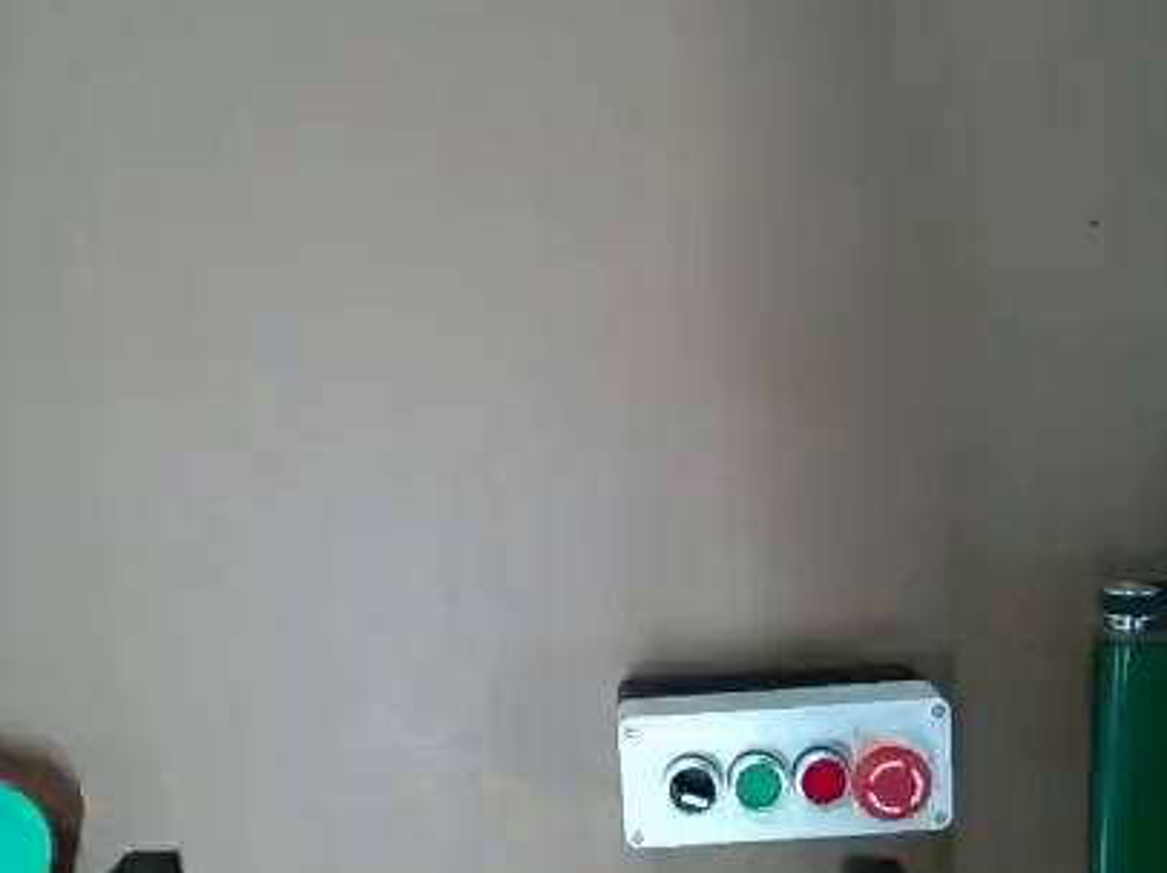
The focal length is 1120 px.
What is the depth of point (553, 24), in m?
0.590
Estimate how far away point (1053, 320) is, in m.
0.603
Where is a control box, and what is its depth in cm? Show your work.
Position in the image: (809, 762)
Edge pixels: (622, 769), (950, 757)
Size in pixels = √((950 - 622)² + (769 - 757)²) = 328 px
True size ≈ 16.8 cm
Depth = focal length × true size / size in pixels = 1120 × 16.8 / 328 = 57.4 cm
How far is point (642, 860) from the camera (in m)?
0.653
